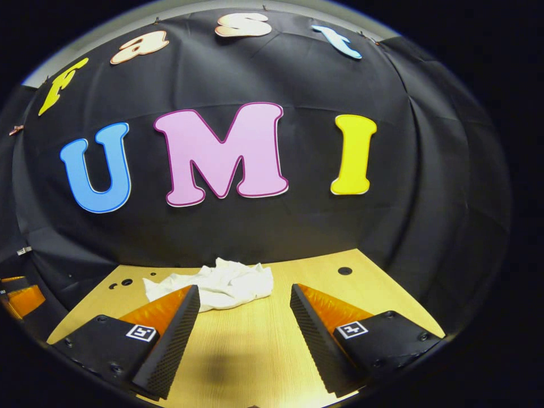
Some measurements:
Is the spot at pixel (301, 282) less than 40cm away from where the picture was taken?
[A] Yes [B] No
[B]
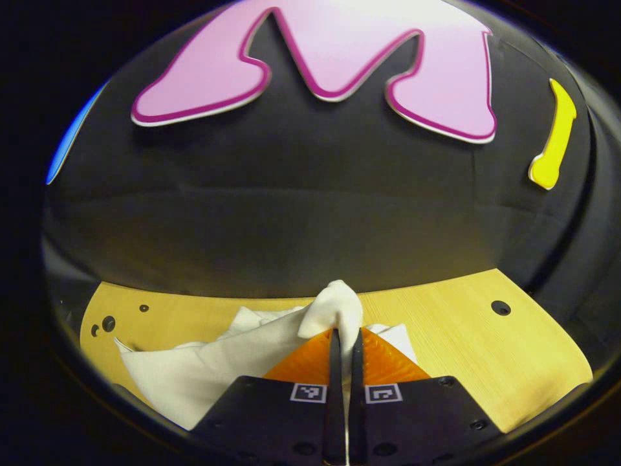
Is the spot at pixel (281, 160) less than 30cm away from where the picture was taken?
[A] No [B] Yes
[B]
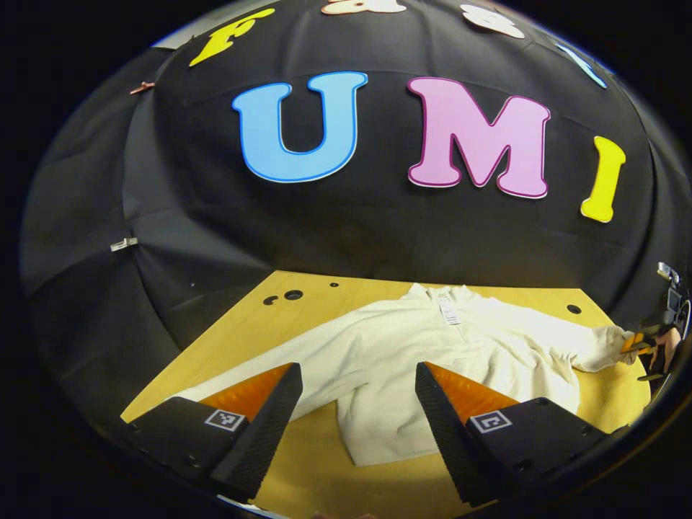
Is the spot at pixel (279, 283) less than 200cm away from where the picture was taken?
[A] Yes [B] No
[A]
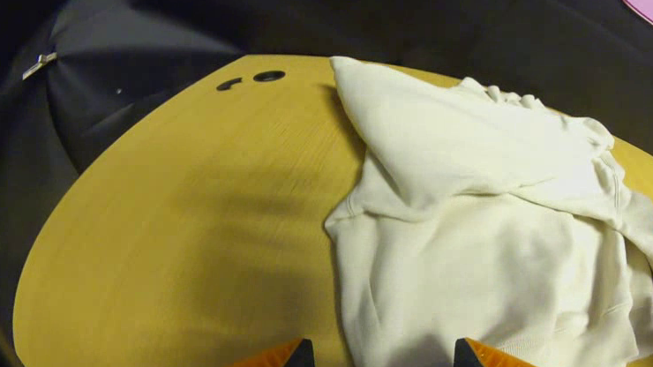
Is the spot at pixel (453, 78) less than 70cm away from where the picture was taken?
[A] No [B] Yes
[B]
